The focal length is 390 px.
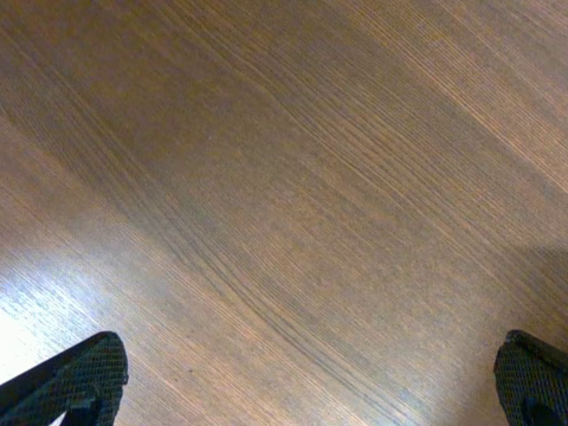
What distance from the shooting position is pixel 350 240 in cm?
35.2

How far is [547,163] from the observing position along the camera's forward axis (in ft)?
1.076

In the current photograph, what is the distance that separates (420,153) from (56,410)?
33.0 cm

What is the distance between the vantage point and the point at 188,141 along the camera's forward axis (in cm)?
37.2

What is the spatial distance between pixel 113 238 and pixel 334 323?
8.89 inches

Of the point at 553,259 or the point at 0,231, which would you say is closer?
the point at 553,259

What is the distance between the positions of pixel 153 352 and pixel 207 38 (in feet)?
0.993

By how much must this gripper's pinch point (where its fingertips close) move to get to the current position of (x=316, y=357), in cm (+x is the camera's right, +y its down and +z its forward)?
(2.3, 10.2, 26.3)

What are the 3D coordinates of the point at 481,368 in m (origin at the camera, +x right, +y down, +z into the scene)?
(0.182, 0.144, 0.337)

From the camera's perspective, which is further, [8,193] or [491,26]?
[8,193]

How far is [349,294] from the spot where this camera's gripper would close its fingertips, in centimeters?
26.7

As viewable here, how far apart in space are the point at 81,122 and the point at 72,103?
20 mm

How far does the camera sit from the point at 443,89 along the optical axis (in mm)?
340

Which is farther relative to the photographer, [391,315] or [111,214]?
[111,214]

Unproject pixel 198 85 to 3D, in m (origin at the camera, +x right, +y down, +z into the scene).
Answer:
(-0.080, -0.120, 0.371)

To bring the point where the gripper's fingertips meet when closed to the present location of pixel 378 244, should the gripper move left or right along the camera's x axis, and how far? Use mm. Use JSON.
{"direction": "right", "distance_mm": 79}

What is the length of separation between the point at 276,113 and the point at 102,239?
0.206 m

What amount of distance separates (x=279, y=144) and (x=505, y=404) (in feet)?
0.986

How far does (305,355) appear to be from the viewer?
0.359 metres

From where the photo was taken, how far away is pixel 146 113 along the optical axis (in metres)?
0.378

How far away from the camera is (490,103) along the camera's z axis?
0.334m

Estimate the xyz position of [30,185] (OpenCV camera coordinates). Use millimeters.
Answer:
(-245, -27, 394)

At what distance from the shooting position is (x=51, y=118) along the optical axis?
391 millimetres

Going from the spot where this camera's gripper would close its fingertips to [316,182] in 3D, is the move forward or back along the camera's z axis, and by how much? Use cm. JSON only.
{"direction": "forward", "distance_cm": 26.2}

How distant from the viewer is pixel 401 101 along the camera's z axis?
13.59 inches
